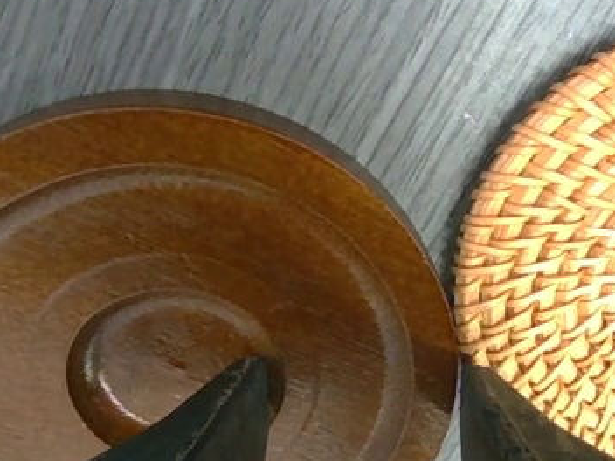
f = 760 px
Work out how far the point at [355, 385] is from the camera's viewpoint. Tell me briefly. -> From the viewpoint of this photo, the point at [355, 385] is 5.8 in away.
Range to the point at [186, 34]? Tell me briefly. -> The depth of the point at [186, 34] is 5.1 in.
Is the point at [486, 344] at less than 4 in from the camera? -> nope
